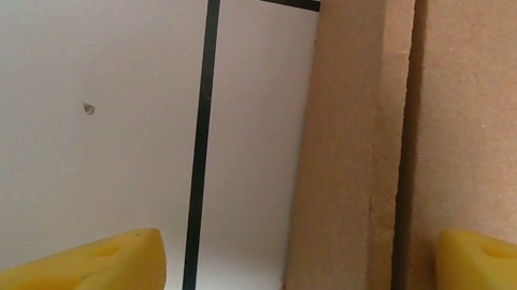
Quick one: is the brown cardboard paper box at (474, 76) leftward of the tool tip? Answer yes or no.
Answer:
no
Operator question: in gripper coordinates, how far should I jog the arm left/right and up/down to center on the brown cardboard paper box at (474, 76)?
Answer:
1.7 inches right / 1.2 inches up.
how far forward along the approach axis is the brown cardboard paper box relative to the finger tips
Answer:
1.1 inches forward.
